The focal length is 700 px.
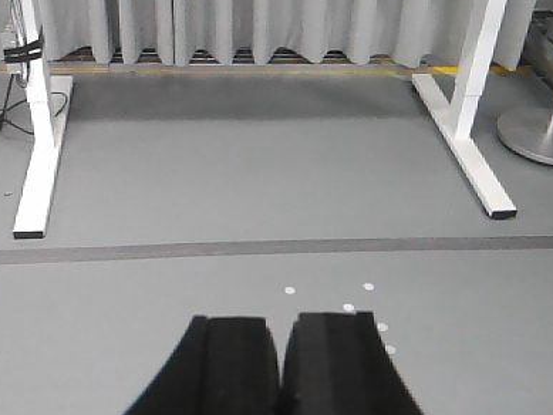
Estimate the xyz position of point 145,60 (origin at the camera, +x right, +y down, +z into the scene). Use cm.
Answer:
(-39.3, -44.4, 209.4)

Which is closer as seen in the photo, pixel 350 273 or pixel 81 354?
pixel 81 354

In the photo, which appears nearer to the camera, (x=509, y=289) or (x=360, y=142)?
(x=509, y=289)

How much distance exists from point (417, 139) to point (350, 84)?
33.5 cm

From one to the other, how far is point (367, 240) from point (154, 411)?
4.759ft

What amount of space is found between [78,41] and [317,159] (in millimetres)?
844

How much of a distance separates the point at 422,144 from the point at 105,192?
0.834 meters

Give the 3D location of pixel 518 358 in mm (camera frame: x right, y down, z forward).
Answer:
(443, 277, 1295)

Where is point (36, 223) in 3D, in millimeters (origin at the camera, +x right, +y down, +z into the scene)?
(-504, 34, 1477)

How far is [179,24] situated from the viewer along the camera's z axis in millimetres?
1984

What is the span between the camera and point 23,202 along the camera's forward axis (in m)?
1.530

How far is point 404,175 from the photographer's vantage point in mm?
1742

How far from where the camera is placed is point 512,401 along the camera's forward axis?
1221 mm

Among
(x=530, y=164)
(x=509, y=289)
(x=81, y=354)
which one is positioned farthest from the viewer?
(x=530, y=164)

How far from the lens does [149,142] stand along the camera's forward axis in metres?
1.796

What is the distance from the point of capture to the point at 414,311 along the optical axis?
1375 millimetres

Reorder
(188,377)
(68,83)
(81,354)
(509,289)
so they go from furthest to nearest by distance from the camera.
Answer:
(68,83), (509,289), (81,354), (188,377)

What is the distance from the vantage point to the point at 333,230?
155.7 centimetres

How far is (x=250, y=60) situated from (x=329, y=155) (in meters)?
0.514

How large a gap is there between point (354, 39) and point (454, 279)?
0.939 metres

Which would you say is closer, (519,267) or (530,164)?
(519,267)

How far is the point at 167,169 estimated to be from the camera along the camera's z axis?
67.23 inches

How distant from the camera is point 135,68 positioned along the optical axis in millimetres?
2080
